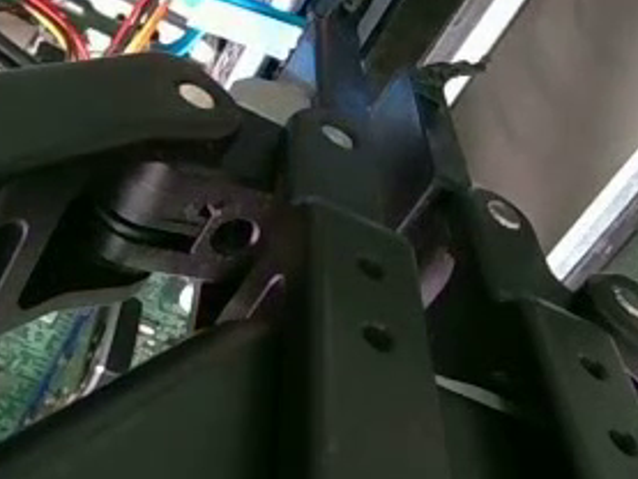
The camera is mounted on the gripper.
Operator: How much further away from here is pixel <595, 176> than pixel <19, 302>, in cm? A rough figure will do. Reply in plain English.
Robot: by 13 centimetres
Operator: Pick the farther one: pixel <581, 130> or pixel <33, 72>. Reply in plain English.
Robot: I'd go with pixel <581, 130>.
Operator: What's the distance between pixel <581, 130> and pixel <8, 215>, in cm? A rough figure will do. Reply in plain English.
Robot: They're about 20 centimetres apart.
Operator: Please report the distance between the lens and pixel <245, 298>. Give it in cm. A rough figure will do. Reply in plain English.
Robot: 11 centimetres from the camera.
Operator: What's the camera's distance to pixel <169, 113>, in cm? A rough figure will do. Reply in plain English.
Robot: Around 11 centimetres.
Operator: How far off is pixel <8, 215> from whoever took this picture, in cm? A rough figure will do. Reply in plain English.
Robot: Somewhere near 9 centimetres.
